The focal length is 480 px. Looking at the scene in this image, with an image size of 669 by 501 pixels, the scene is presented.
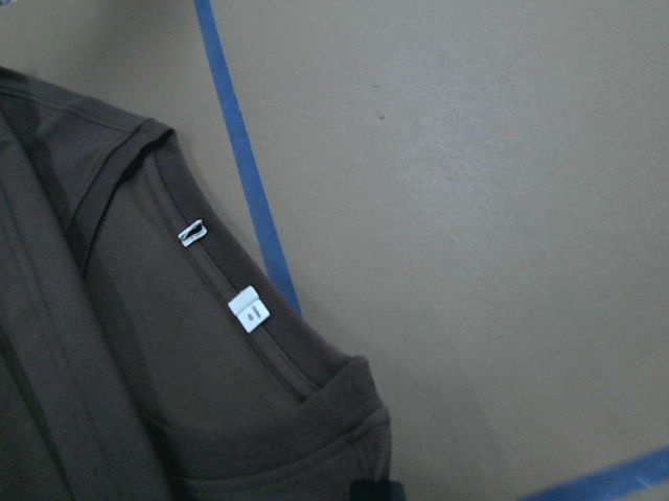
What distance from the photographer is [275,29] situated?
28.9cm

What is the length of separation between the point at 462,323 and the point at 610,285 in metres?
0.061

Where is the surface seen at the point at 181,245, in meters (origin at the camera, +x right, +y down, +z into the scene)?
(-0.076, -0.002, 0.236)

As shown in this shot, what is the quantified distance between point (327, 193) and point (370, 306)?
0.062 m

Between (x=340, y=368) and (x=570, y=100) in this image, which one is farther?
(x=570, y=100)

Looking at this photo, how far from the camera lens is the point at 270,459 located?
7.36 inches

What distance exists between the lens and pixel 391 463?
18.1cm

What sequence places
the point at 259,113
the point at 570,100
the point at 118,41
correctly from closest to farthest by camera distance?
the point at 570,100 < the point at 259,113 < the point at 118,41

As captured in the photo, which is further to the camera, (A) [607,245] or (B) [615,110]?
(B) [615,110]

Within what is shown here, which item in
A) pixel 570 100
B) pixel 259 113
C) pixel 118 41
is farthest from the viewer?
pixel 118 41

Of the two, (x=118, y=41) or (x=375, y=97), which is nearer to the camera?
(x=375, y=97)

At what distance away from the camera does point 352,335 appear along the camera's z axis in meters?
0.204

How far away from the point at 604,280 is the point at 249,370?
0.496ft

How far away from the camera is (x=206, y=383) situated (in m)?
0.206

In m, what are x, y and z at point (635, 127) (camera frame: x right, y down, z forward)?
(0.138, -0.056, 0.222)

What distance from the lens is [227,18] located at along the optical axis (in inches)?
11.85

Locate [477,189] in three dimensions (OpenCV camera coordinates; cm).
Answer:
(6.5, -2.7, 22.3)

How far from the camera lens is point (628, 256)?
198 mm

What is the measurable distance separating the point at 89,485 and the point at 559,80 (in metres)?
0.279

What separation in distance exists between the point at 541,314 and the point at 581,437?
4.7cm

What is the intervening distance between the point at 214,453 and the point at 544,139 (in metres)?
0.201

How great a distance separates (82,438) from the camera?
7.81 inches

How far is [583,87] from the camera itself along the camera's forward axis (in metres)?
0.236
